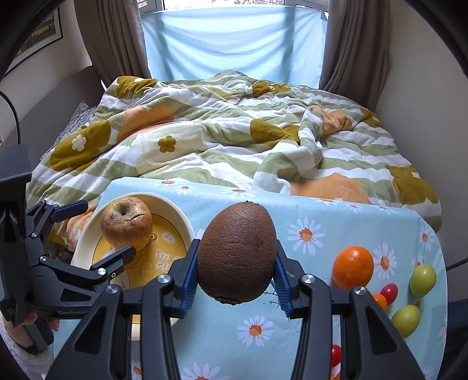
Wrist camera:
Q: If the wrist camera rolled 180 degrees about its lens axis, on which side of the small orange fruit @ (353, 265) would the kiwi @ (237, 244) appear, right or left?
A: right
Q: Would the kiwi @ (237, 244) lead if the small orange fruit @ (353, 265) and the kiwi @ (237, 244) got reeled in toward the camera together?
A: yes
Q: After rotating the image 180 degrees, is the small orange fruit @ (353, 265) on the right or left of the kiwi @ (237, 244)?
A: left
Q: If the true camera distance of the small orange fruit @ (353, 265) were mistakenly recorded as the distance of the kiwi @ (237, 244), would the recorded value for the kiwi @ (237, 244) be too low or too high?
A: too high
